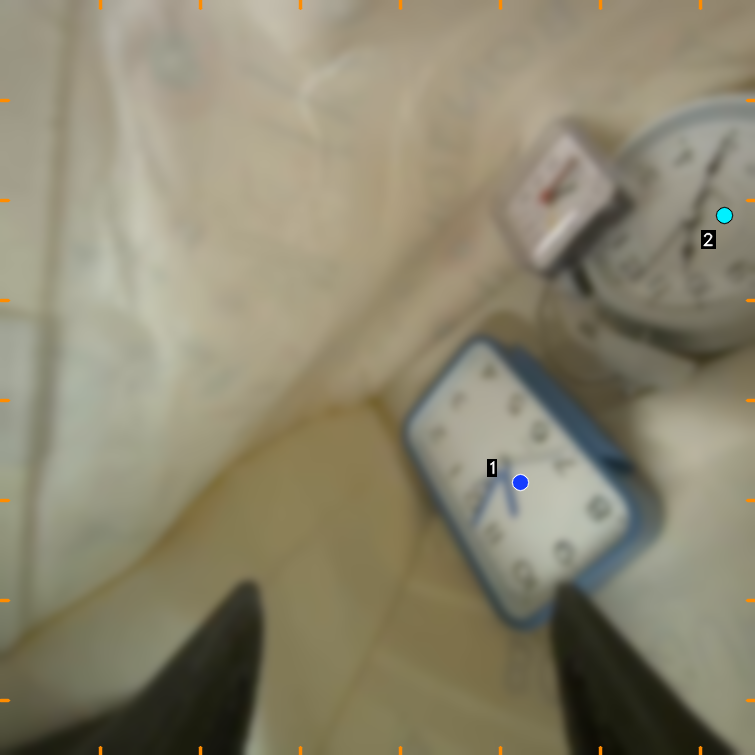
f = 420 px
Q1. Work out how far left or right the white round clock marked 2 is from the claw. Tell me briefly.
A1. 5.9 inches right.

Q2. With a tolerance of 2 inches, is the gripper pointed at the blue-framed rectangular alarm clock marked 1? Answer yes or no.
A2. No

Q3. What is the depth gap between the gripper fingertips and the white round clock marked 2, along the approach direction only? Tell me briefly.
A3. 5.8 inches ahead.

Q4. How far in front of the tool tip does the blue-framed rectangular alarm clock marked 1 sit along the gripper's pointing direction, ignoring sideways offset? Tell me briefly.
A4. Still 5.2 inches.

